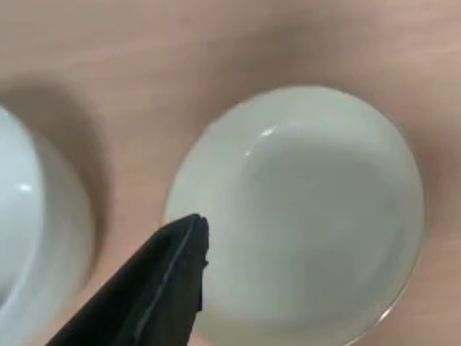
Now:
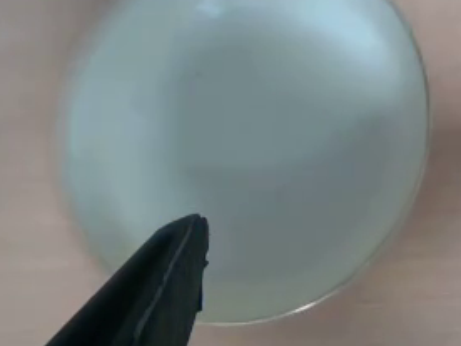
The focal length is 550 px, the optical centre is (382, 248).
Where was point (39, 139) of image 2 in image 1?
[141, 230]
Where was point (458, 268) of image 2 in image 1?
[458, 316]
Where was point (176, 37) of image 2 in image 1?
[243, 150]
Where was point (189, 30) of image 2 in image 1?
[252, 145]
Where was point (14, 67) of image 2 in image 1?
[124, 178]
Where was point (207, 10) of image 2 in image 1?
[266, 130]
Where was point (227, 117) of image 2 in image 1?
[281, 208]
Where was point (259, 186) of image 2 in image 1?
[305, 259]
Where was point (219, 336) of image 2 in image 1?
out of view
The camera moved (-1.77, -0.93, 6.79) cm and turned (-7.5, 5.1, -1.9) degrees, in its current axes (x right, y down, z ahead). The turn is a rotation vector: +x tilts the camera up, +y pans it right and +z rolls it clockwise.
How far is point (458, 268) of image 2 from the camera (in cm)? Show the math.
Same point in image 1: (458, 316)
Lens distortion: small
With the camera's turn undone = (458, 316) rotated by (7.5, -5.1, 1.9) degrees = (407, 245)
Shift in x = 407 - 458 = -51 px
Pixels from centre = 407 - 382 = 25 px
Depth = (focal length * move right - pixels from centre * move ahead) / shift = (550 * (-1.77) - 25 * 6.79) / (-51) = (-973.5 - 169.75) / (-51) = -1143.25 / (-51) = 22.4 cm
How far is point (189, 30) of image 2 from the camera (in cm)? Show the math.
Same point in image 1: (252, 145)
Lens distortion: small
With the camera's turn undone = (252, 145) rotated by (7.5, -5.1, 1.9) degrees = (198, 59)
Shift in y = 59 - 30 = 29 px
Pixels from centre = 59 - 248 = -189 px
Depth = (focal length * move down - pixels from centre * move ahead) / shift = (550 * (-0.93) - (-189) * 6.79) / 29 = (-511.5 - (-1283.31)) / 29 = 771.81 / 29 = 26.6 cm
